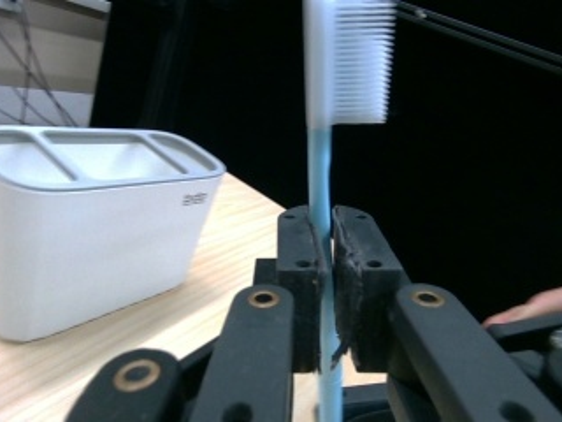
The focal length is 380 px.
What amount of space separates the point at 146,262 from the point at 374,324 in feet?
0.73

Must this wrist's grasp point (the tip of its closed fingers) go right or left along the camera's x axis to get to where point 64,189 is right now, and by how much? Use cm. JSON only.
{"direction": "left", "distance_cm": 12.0}

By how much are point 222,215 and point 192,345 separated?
0.20 m

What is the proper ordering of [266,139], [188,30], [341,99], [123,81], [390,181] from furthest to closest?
1. [123,81]
2. [188,30]
3. [266,139]
4. [390,181]
5. [341,99]

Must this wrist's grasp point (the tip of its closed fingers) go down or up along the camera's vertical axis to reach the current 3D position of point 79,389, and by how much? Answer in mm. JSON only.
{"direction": "down", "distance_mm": 96}

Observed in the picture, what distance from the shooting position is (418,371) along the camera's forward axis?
0.06 metres

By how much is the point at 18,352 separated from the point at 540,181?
83.7cm

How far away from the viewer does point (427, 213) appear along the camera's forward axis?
848 millimetres

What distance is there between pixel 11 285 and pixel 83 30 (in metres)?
1.51

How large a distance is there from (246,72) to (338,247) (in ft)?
3.41

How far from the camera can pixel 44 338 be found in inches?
9.53

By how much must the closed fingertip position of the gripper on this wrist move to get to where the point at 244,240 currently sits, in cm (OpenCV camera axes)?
(-5.3, 2.5, 31.6)

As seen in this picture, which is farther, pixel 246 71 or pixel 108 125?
pixel 108 125

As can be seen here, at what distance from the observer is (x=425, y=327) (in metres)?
0.06

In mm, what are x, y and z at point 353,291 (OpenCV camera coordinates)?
(16, 17, 82)

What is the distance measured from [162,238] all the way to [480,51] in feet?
2.48

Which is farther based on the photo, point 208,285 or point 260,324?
point 208,285

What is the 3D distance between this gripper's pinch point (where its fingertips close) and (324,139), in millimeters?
29

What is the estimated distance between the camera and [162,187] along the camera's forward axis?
24.0 cm

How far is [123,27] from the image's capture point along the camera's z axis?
1.20 meters

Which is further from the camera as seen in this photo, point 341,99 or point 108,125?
point 108,125

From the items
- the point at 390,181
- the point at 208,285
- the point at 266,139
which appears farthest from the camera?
the point at 266,139

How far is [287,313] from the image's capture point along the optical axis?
0.221 ft

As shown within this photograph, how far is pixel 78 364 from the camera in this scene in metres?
0.24

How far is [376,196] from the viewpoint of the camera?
2.980 feet

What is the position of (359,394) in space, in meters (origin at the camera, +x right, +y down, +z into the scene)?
(0.032, 0.074, 0.153)

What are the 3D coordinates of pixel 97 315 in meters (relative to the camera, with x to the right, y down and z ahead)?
(-0.126, 0.072, 0.265)
